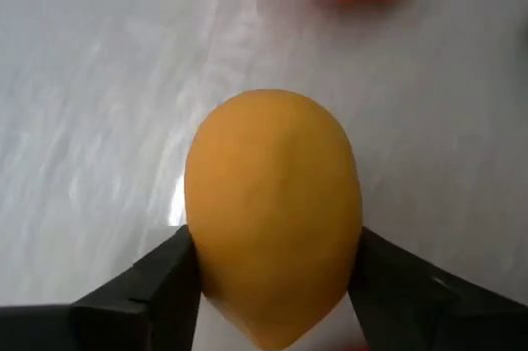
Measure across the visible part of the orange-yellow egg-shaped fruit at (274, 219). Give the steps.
True size: about 4.7 cm
Endpoints: (188, 228), (361, 210)
Apparent size = sqrt((361 - 188)^2 + (228 - 210)^2) = 174 px
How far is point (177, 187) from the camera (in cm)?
14.7
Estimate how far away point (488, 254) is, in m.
0.141
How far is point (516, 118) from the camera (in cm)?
14.5
